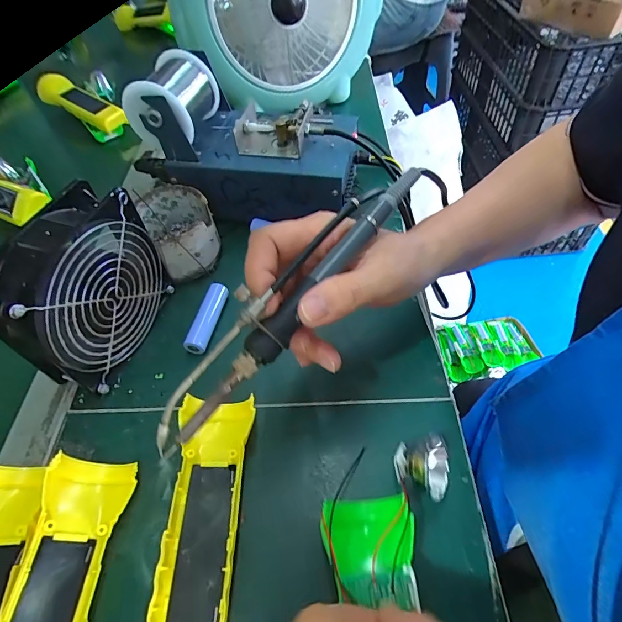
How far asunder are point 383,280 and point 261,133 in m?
0.253

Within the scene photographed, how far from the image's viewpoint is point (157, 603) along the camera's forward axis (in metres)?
0.216

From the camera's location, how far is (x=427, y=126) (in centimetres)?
70.8

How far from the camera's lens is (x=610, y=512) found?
6.25 inches

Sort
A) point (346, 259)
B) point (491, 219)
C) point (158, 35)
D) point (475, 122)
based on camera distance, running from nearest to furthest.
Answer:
point (346, 259) < point (491, 219) < point (158, 35) < point (475, 122)

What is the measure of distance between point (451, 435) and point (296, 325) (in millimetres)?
151

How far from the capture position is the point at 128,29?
81.2 cm

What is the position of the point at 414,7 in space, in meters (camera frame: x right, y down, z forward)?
(0.344, -1.014, 1.291)

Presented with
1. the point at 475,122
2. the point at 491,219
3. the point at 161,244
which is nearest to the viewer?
the point at 491,219

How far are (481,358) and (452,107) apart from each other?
59.8cm

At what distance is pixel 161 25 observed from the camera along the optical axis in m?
0.772

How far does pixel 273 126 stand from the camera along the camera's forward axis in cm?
38.6

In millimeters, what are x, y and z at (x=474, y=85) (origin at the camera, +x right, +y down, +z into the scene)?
(540, -744, 1274)

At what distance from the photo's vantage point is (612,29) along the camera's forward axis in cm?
80.8

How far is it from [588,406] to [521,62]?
112.9cm

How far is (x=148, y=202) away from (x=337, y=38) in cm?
47.2

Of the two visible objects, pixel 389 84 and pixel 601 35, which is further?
pixel 389 84

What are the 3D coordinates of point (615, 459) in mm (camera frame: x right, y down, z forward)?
(125, 61, 158)

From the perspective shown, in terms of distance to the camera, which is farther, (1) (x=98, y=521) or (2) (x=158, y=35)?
(2) (x=158, y=35)

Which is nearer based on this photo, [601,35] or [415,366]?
[415,366]

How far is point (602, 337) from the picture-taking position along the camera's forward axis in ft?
0.545

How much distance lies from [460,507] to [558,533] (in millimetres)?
63

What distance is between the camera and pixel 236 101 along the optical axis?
0.517m
